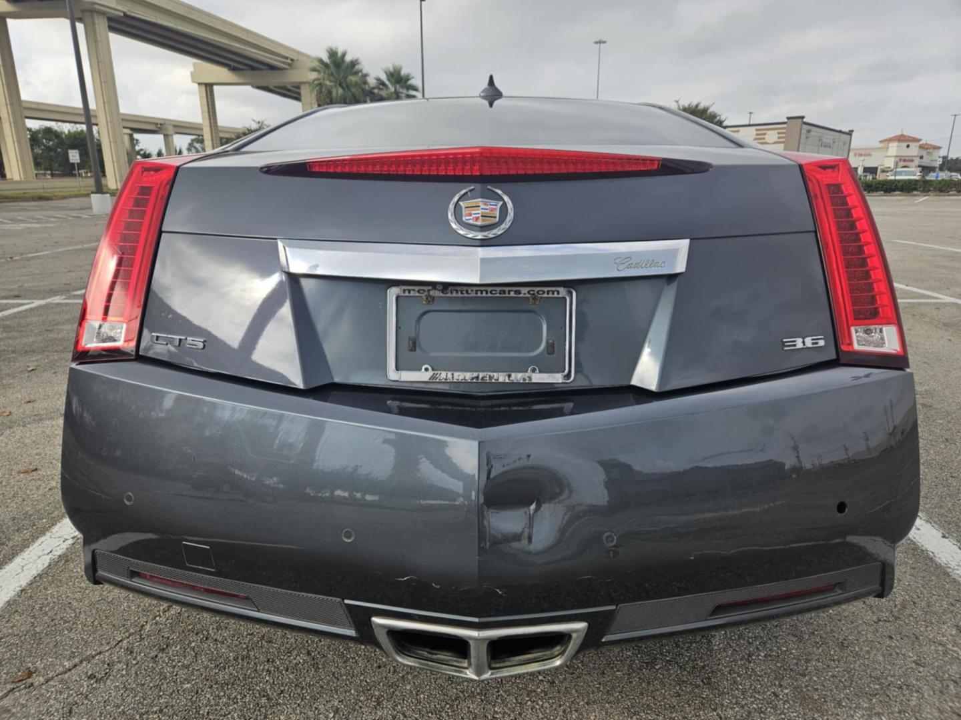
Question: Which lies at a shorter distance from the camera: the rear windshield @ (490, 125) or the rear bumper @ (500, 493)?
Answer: the rear bumper

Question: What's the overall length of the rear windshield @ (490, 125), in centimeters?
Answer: 128 centimeters

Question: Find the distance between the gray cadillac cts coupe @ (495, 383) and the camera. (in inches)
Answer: 62 inches

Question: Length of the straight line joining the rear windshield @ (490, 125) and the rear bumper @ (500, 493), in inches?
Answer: 41 inches

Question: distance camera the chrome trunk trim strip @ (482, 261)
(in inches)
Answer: 59 inches

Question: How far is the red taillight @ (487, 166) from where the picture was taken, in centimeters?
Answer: 155 centimeters

